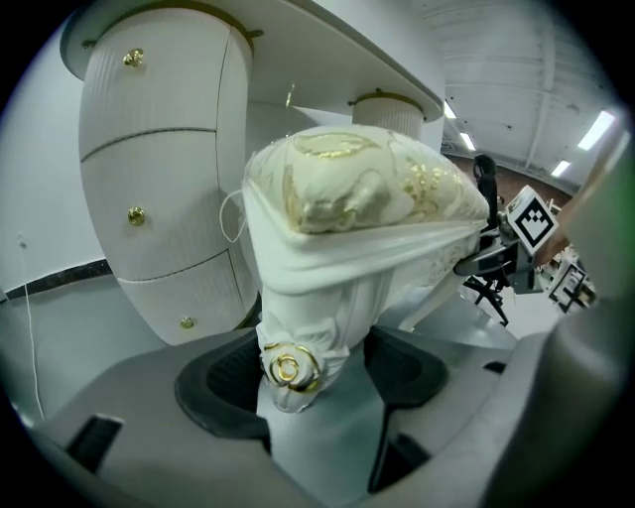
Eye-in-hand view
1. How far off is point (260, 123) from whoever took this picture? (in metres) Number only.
0.532
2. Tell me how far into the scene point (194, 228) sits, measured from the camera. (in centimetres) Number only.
21.5
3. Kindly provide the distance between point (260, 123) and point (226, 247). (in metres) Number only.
0.630
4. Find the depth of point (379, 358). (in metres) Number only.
0.070
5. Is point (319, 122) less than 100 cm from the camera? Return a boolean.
true
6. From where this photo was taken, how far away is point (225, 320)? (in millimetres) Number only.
326
